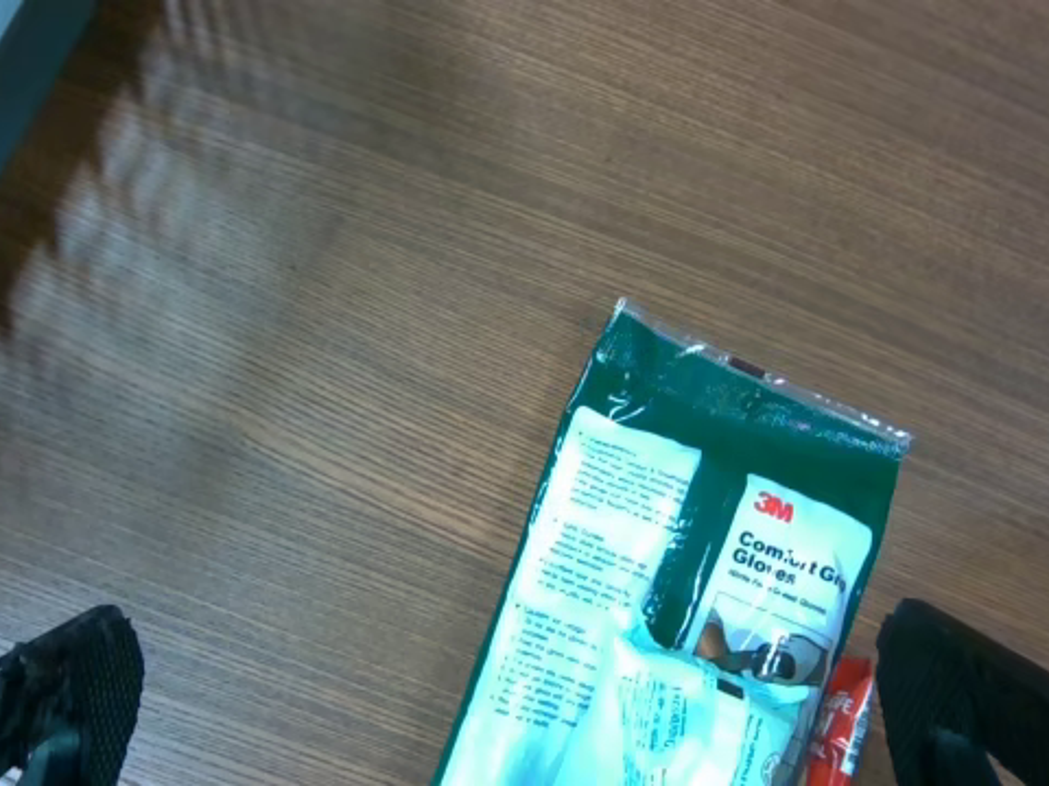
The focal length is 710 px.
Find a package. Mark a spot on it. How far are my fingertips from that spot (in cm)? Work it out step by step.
Where the fingertips would meet: at (505, 646), depth ≈ 9.5 cm
Package: at (711, 509), depth ≈ 26.9 cm
Ahead = object depth − fingertip depth = 26.9 − 9.5 = 17.4 cm
Right of the fingertips ≈ 7.7 cm
Down from the fingertips ≈ 1.0 cm
Distance = √(ahead² + right² + down²) = √(17.4² + 7.7² + 1.0²) = 19.1 cm
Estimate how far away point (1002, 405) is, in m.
0.304
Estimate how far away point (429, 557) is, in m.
0.272
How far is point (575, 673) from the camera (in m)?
0.251
